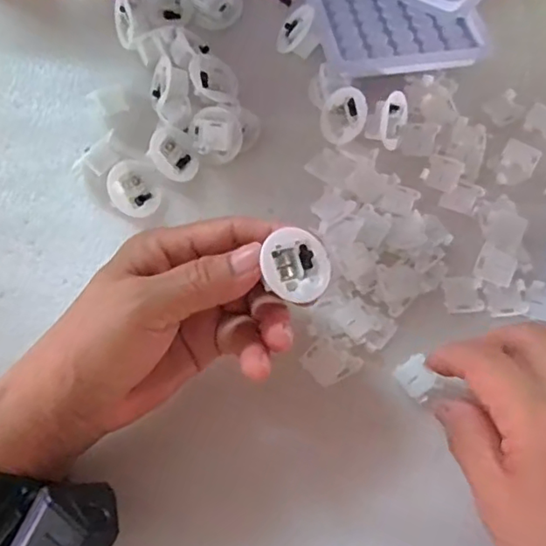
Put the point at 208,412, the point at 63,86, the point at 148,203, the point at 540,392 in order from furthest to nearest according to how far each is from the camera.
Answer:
the point at 63,86
the point at 148,203
the point at 208,412
the point at 540,392

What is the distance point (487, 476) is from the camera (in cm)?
23.7

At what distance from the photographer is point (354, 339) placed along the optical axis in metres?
0.302

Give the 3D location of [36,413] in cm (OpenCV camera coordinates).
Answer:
(-9.9, 5.9, 24.2)

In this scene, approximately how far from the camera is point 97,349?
0.234m

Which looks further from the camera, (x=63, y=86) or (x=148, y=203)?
(x=63, y=86)

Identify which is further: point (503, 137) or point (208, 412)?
point (503, 137)

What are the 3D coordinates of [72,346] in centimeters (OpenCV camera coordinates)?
(-8.3, 3.0, 23.9)

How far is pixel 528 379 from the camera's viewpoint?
0.758 feet

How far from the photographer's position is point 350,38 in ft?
1.123

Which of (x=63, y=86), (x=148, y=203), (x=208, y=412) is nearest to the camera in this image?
(x=208, y=412)

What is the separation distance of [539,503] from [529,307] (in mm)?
121

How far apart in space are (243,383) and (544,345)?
0.146 meters

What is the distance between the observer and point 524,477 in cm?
21.9

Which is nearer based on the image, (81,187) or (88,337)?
(88,337)

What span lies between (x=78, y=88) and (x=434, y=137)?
225 millimetres

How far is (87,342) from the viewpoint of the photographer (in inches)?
9.30

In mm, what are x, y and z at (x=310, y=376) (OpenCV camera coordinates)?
(20, 55, 302)

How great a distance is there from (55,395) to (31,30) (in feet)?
0.869

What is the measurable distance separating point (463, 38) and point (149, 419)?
0.282m

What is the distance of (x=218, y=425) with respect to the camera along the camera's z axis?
300 millimetres

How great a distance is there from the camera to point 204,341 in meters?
0.280

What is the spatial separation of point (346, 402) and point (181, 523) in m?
0.105
